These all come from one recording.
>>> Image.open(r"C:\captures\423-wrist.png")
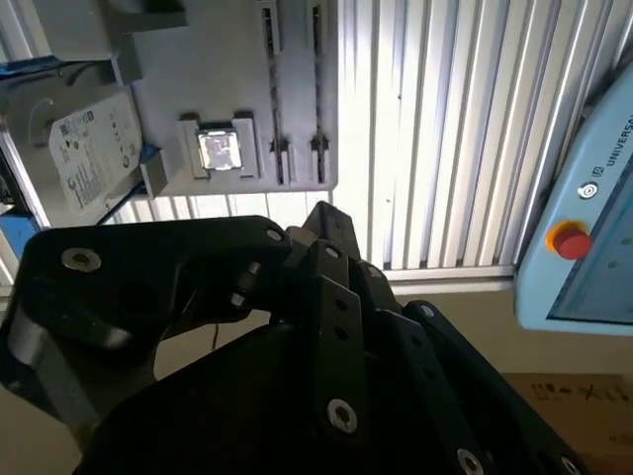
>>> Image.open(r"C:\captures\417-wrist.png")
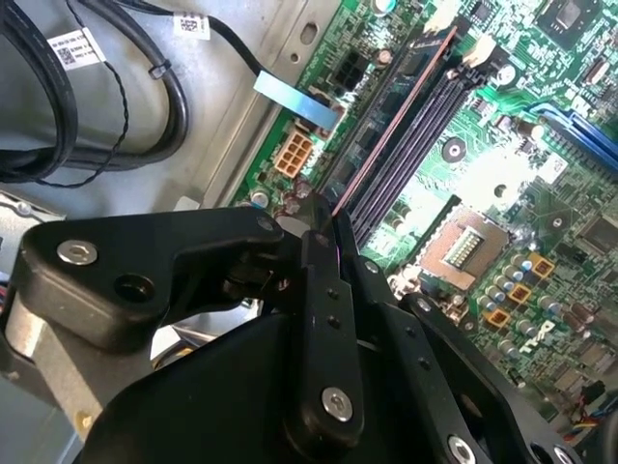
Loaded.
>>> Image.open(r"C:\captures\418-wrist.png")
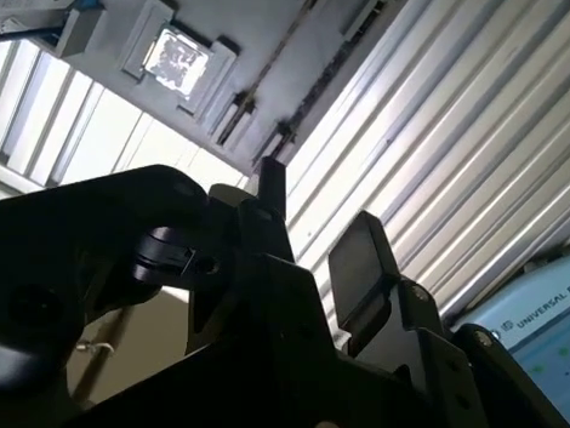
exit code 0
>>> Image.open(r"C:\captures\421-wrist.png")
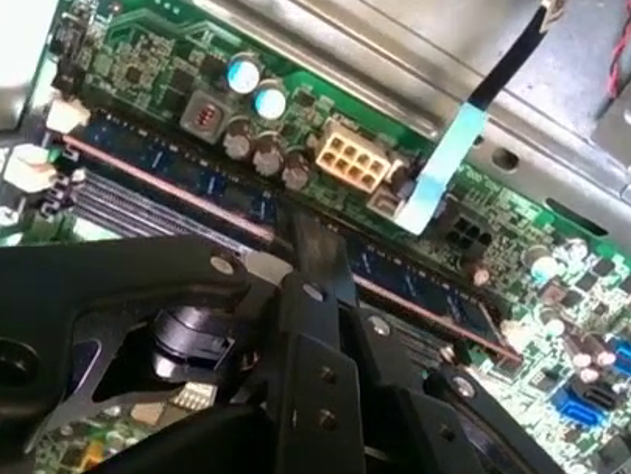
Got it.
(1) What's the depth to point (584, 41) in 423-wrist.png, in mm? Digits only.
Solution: 314
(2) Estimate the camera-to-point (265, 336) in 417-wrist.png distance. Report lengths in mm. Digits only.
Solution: 81
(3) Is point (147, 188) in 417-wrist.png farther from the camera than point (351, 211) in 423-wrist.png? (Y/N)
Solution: N.
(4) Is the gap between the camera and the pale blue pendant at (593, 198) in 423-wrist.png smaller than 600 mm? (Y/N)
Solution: Y.
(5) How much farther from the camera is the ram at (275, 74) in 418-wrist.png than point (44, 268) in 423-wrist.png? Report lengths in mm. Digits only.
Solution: 265
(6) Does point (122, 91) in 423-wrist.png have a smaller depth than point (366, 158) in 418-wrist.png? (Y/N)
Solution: Y.
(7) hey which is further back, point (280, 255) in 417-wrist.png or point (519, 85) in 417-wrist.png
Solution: point (519, 85) in 417-wrist.png
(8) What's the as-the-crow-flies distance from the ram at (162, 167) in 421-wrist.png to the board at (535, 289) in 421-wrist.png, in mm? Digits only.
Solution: 121
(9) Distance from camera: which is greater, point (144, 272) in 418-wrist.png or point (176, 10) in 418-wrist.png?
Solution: point (176, 10) in 418-wrist.png
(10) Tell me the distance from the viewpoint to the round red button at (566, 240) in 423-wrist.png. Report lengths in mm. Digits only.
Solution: 354
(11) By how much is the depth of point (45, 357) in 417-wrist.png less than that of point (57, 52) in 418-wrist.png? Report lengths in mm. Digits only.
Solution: 228
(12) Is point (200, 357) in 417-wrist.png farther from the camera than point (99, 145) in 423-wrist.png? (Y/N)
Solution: N.
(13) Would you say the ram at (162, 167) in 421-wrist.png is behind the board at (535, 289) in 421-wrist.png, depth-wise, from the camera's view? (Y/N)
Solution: N.
